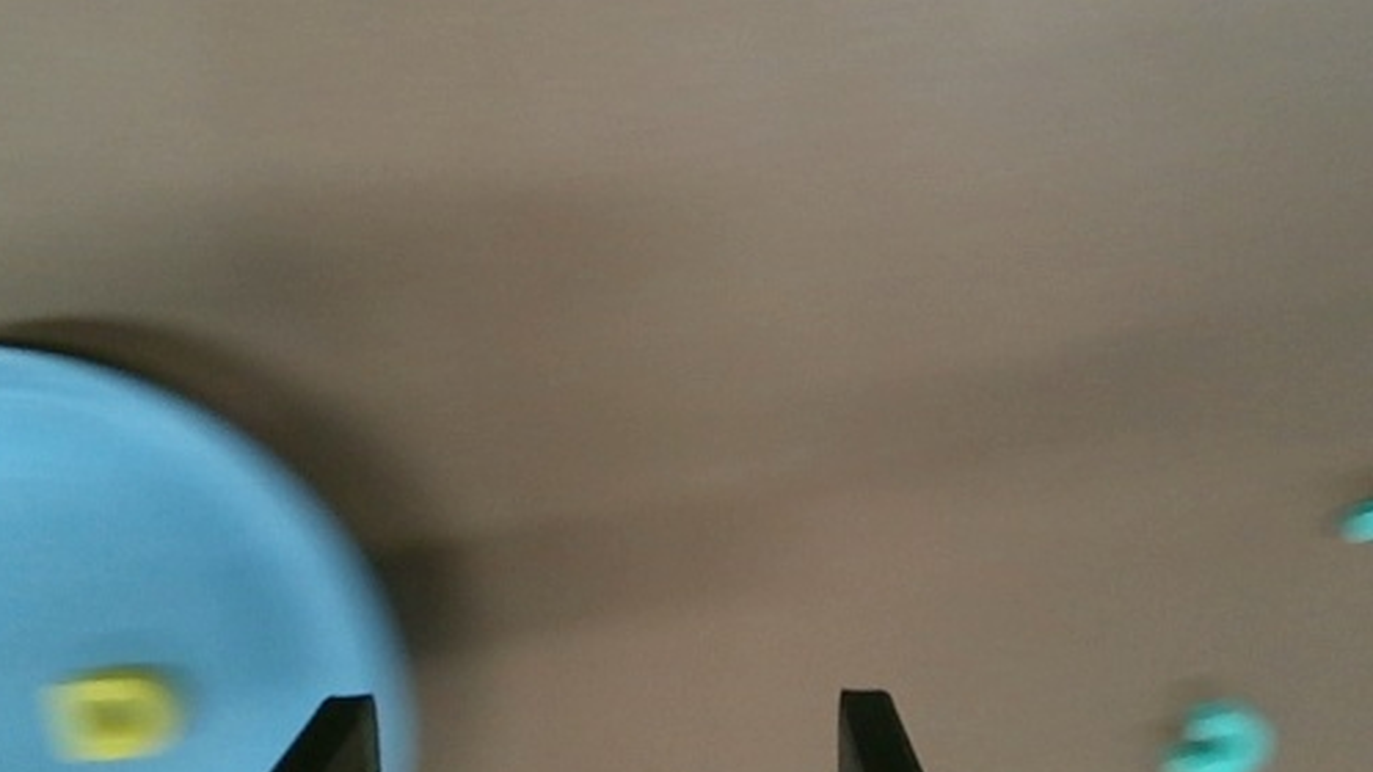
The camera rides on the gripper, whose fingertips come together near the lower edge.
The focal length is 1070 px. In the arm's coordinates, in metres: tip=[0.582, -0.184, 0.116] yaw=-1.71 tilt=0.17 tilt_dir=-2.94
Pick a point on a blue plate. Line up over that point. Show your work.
Blue plate: at (37, 627)
Going straight down, the gripper lands at: (611, 451)
Error right in the picture ≈ -0.155 m
Error up in the picture ≈ -0.041 m
Picture right, in the arm's axes = (cos(yaw), sin(yaw)) = (cos(-1.71), sin(-1.71)) = (-0.139, -0.990)
Picture up, in the arm's axes = (-sin(yaw), cos(yaw)) = (0.990, -0.139)
Move = error right × picture right + error up × picture up = -0.155 × (-0.139, -0.990) + (-0.041) × (0.990, -0.139) = (-0.019, 0.159) m
New position = tip + move = (0.582, -0.184) + (-0.019, 0.159) = (0.563, -0.025) m
Length of the move = √((-0.019)² + 0.159²) = 0.160 m
Lined up to begin with (within 0.02 m)? 0.160 ≥ 0.02, so no
